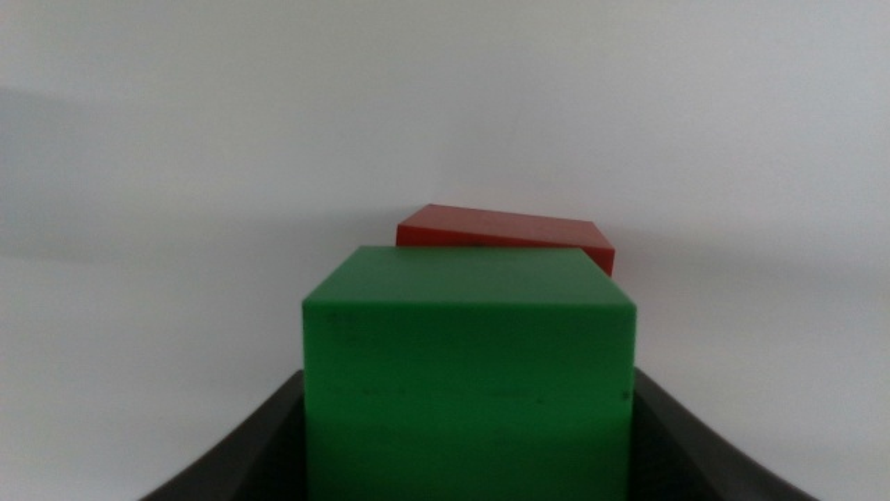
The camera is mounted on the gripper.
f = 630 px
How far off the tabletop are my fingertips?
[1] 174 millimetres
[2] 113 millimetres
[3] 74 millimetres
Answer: 3
